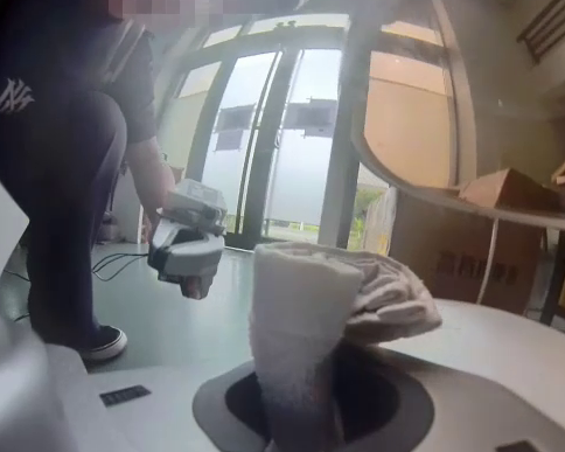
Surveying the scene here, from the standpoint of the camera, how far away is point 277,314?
2.53 inches

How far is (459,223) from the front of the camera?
0.369m

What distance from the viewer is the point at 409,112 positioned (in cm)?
130.4

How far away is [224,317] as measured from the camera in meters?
0.519

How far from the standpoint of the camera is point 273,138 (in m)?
1.630

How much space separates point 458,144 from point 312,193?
4.886 feet

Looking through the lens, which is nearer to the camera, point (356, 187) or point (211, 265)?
point (211, 265)

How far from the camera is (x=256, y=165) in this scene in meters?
1.675

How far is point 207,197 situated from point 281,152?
4.927 ft

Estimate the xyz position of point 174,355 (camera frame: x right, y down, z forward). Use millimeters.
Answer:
(-258, 276, 313)

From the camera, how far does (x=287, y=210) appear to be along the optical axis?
1.606 m

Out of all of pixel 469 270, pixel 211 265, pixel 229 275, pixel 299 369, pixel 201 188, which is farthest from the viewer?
pixel 229 275

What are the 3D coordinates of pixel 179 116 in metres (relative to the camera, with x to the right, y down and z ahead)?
(-1.425, -1.492, 2.144)

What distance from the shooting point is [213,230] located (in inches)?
10.34

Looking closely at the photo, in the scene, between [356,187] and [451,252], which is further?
[356,187]

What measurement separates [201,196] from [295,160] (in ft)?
4.754

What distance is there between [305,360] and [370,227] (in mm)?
768

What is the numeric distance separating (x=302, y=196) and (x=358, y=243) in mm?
643

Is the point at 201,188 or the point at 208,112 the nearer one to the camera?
the point at 201,188

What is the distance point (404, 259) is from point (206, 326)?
61.1 cm

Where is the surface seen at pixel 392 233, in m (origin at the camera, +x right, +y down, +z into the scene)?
(0.310, 0.013, 0.437)

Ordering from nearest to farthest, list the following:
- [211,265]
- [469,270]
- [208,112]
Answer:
[211,265] < [469,270] < [208,112]

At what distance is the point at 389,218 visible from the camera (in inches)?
18.57
